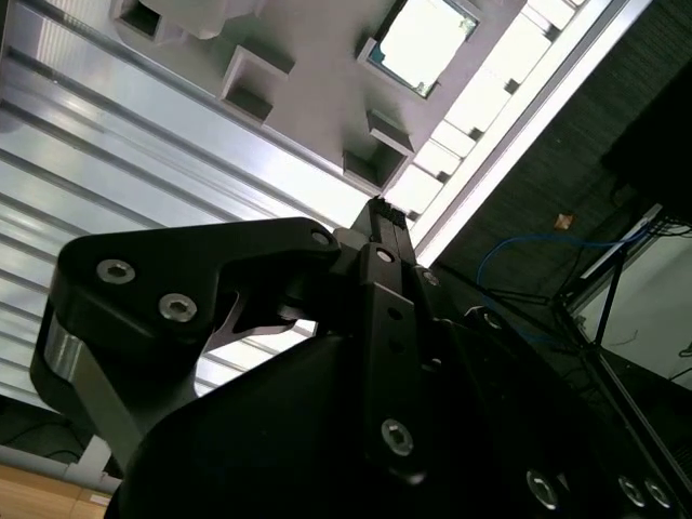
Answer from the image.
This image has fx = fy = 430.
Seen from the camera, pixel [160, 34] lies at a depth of 24.3 centimetres.
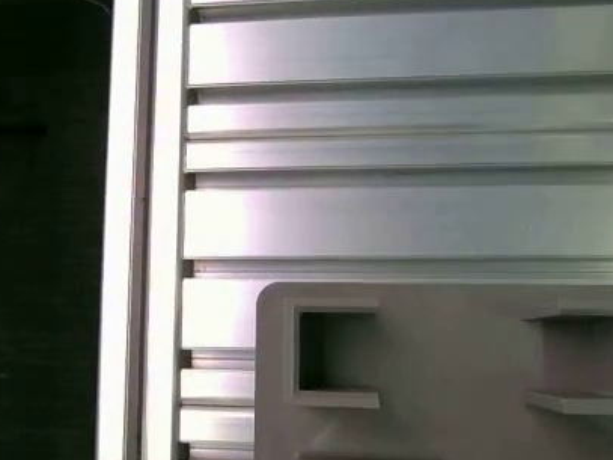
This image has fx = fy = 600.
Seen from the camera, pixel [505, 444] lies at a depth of 25.2 centimetres.
